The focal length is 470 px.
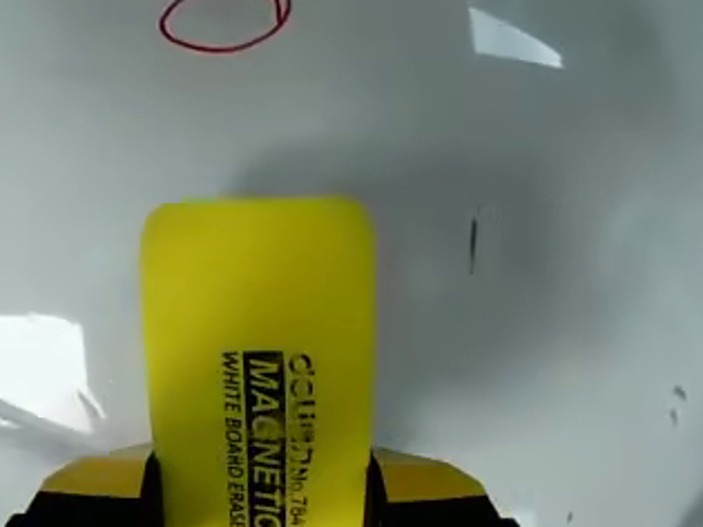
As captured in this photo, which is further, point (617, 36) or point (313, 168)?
point (617, 36)

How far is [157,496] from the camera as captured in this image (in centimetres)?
8.0

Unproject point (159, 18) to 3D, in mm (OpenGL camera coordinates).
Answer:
(-62, 84, -134)

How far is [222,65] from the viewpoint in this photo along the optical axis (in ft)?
0.461

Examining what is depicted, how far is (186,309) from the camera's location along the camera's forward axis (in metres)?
0.085

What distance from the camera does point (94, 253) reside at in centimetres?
13.4

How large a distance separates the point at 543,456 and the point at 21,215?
221 mm

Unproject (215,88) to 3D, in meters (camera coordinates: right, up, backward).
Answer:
(-0.043, 0.057, -0.140)

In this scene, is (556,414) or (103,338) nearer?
(103,338)

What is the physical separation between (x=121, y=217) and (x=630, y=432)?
238mm

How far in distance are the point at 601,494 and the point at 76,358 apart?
0.238 meters

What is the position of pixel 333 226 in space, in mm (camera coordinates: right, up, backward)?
(-3, 7, -91)

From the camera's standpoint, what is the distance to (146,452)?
0.087 meters

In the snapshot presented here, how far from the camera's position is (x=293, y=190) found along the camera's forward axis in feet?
0.485

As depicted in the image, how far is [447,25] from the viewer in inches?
6.19

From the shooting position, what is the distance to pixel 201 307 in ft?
0.280

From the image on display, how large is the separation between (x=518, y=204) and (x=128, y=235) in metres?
0.137

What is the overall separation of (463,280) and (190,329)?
10.4 centimetres

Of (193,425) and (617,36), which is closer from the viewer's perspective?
(193,425)

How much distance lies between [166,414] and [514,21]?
18.2cm

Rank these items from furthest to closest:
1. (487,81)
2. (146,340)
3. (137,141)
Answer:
(487,81) > (137,141) > (146,340)

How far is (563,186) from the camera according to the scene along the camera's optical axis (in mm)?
171

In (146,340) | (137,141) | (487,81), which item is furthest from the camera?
(487,81)
